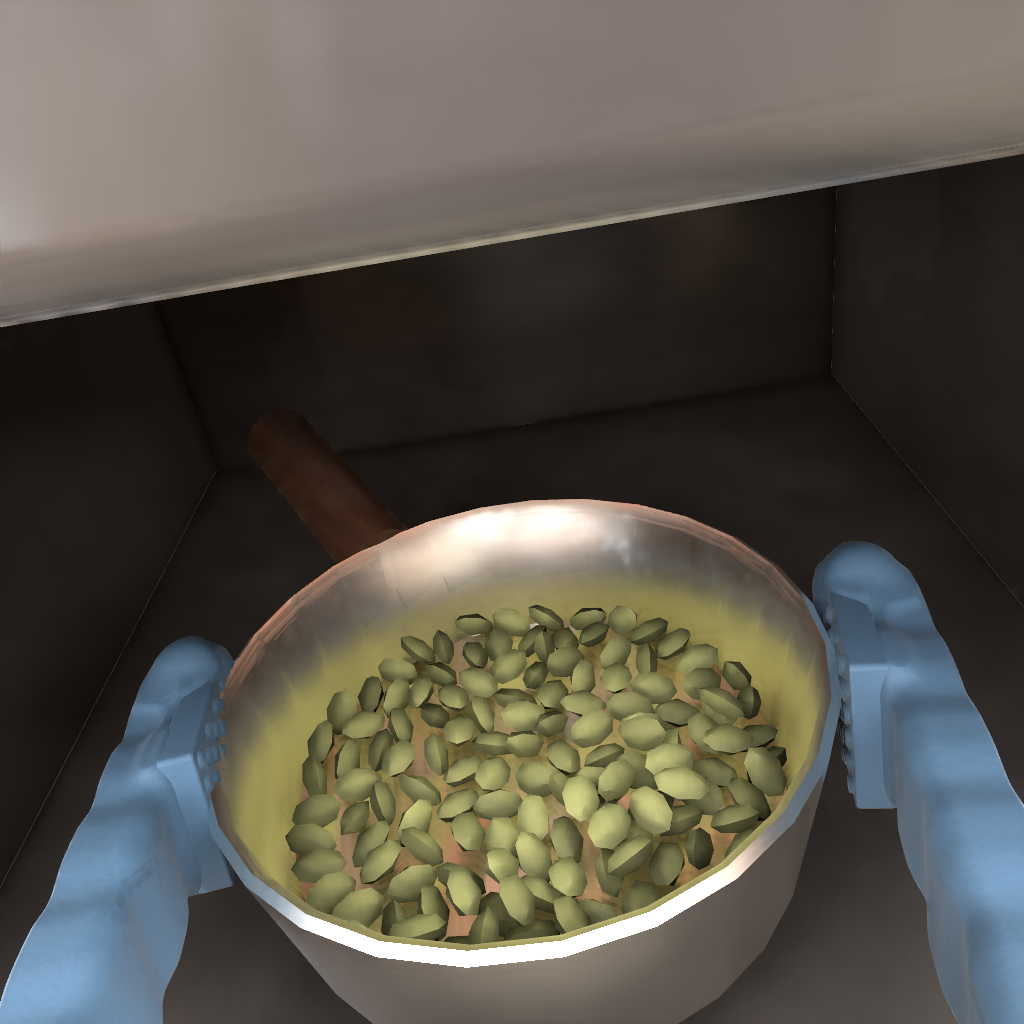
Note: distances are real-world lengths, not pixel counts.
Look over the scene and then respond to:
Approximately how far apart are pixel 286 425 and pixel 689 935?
0.160m

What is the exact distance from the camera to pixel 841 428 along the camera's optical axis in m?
0.301

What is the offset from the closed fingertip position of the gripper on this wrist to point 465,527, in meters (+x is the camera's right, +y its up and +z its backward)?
(-0.013, 0.026, -0.029)

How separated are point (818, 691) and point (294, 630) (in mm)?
102

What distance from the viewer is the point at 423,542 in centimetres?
20.2

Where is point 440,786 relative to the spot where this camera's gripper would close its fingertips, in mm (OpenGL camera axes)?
(-17, -24, -2)

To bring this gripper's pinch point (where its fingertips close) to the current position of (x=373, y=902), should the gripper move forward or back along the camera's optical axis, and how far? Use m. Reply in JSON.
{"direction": "back", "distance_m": 0.022}

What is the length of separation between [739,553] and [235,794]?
0.102 m

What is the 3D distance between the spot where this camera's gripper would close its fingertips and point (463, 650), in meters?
0.030

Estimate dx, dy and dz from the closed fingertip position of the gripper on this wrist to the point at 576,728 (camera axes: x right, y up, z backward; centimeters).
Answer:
(1.0, -1.3, -0.4)

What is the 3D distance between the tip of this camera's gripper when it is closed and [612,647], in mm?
27

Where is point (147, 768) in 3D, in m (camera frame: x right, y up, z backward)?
(-0.056, -0.039, -0.138)

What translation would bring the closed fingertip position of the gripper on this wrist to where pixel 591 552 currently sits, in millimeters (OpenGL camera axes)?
(15, 21, -29)

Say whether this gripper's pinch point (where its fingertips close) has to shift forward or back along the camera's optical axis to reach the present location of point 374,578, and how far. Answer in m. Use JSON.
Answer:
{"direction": "forward", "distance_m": 0.024}

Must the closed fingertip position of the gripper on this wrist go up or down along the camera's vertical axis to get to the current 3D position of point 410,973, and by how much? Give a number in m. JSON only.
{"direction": "down", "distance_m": 0.031}

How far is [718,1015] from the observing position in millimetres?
148

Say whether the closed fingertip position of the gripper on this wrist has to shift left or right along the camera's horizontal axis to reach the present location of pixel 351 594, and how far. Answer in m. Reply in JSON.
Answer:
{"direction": "left", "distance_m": 0.038}

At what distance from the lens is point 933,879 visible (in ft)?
0.330

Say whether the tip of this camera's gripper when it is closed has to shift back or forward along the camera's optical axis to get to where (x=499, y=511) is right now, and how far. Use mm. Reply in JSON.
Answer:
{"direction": "forward", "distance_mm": 29}

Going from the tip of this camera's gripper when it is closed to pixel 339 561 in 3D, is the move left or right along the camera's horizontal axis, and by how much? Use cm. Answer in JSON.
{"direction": "left", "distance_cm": 4.1}
